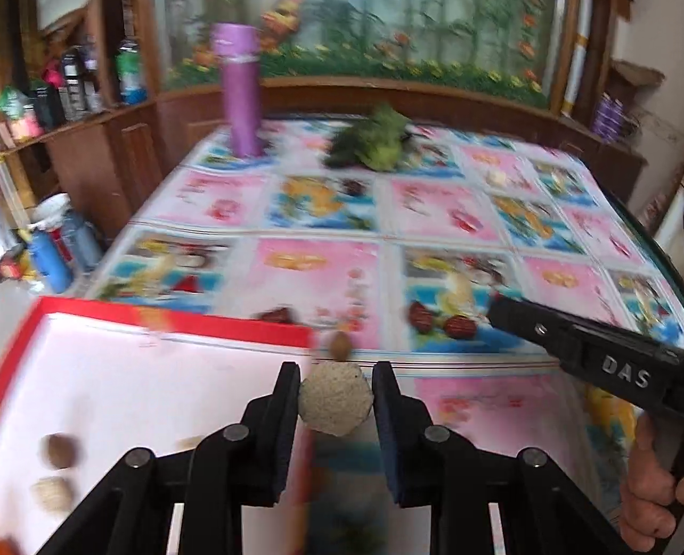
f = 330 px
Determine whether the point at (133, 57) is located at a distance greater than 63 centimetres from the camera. Yes
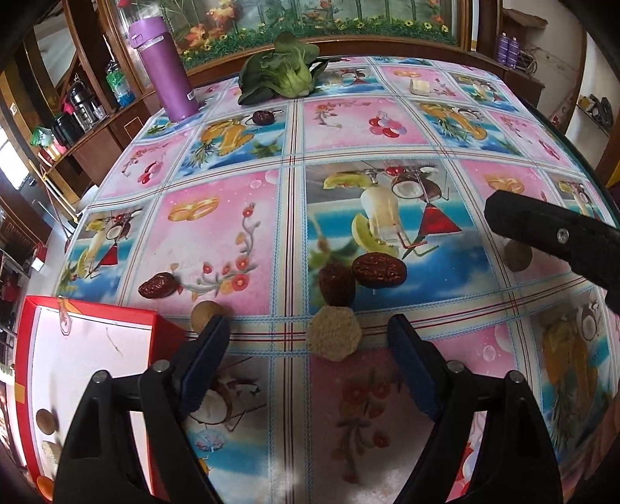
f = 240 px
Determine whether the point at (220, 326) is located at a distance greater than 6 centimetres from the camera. Yes
